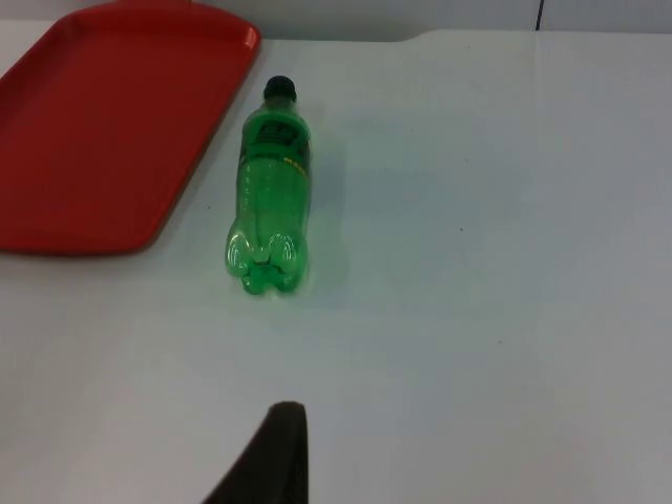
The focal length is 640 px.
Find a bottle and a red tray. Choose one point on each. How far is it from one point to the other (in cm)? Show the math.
Bottle: at (267, 251), depth ≈ 46.0 cm
Red tray: at (112, 105), depth ≈ 66.8 cm
Difference in the image plane ≈ 24.0 cm
Depth difference = 66.8 - 46.0 = 20.8 cm
Total distance = √(difference in the image plane² + depth difference²) = √(24.0² + 20.8²) = 31.8 cm
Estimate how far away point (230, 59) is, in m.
0.711
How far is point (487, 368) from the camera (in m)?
0.442
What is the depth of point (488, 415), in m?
0.419
